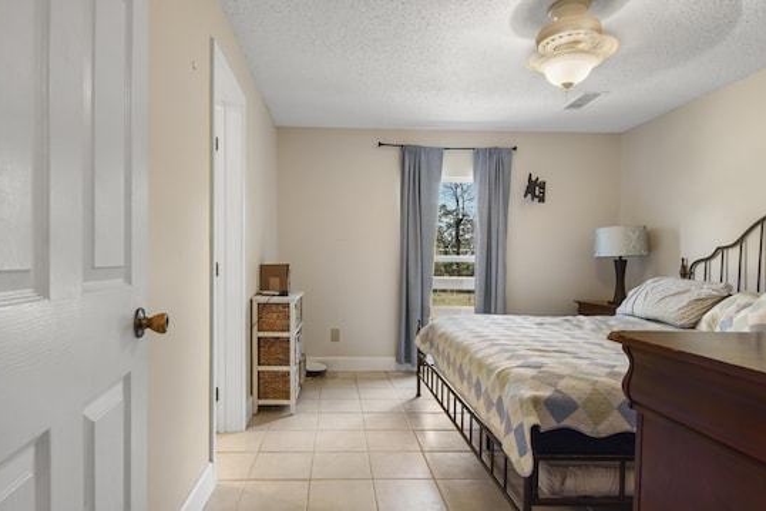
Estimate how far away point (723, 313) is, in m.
2.441
